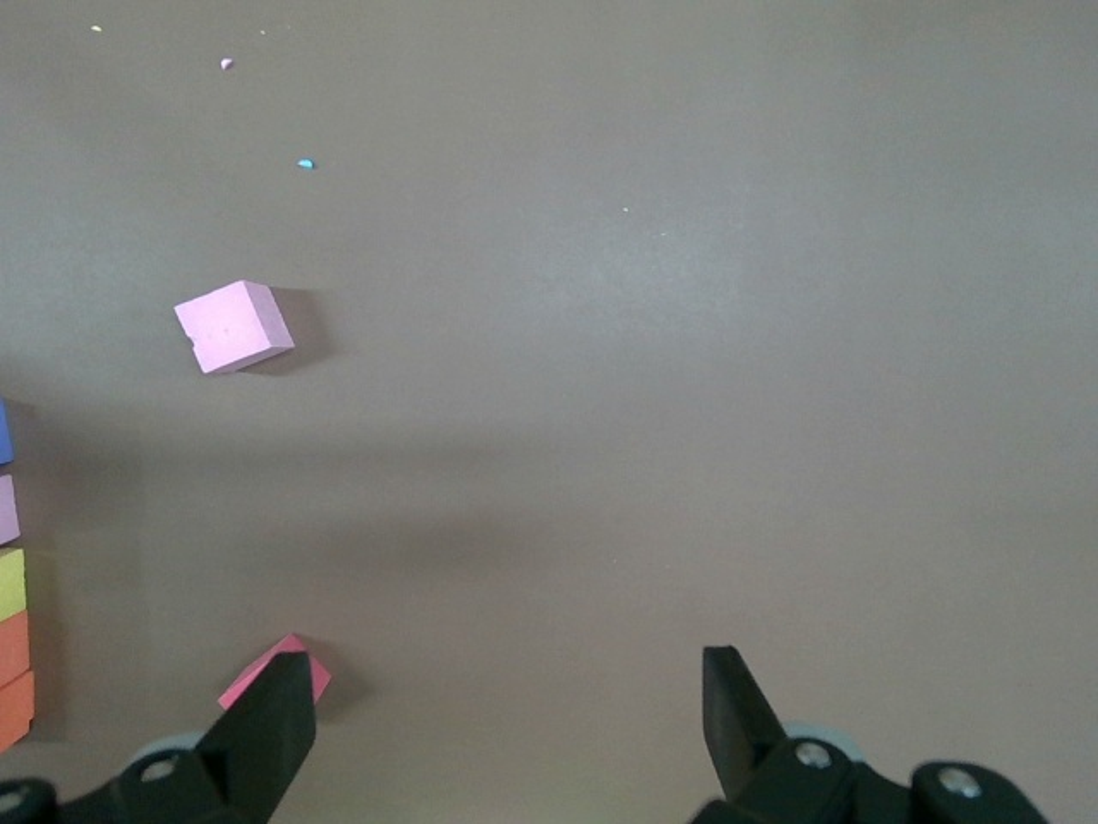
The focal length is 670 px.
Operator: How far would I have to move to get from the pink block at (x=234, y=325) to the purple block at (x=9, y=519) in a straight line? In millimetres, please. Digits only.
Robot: 301
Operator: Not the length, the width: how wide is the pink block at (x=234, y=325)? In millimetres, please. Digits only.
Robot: 75
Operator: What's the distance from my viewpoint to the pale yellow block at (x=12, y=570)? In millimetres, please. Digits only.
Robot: 610
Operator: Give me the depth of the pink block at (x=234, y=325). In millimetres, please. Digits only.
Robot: 545
